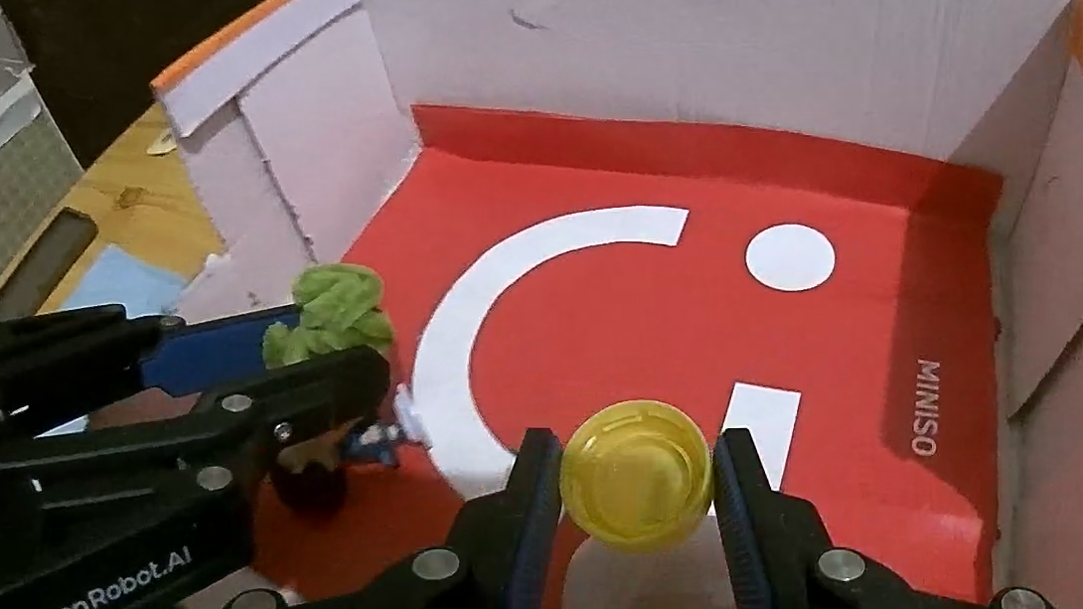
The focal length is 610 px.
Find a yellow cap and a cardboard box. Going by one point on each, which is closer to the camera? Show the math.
Yellow cap: at (635, 466), depth ≈ 12.1 cm
Cardboard box: at (557, 130), depth ≈ 24.0 cm
Comparison: 12.1 < 24.0
Closer to the camera: yellow cap
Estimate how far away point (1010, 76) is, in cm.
15.7
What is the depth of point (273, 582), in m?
0.146
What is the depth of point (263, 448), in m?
0.103
